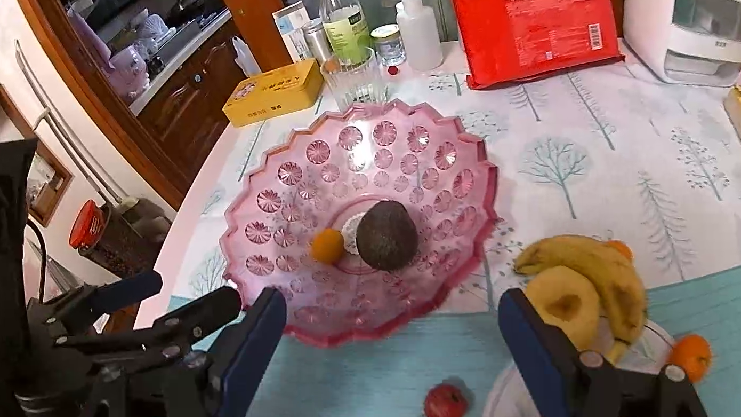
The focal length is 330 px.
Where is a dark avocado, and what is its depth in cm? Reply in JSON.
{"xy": [387, 235], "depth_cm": 27.7}
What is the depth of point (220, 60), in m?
1.429
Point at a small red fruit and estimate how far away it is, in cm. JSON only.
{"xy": [445, 403], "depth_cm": 20.4}
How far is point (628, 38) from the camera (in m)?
0.428
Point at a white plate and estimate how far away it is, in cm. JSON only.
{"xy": [503, 402], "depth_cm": 21.7}
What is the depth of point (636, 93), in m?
0.381
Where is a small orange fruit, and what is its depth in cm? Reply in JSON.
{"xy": [327, 246], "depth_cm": 32.0}
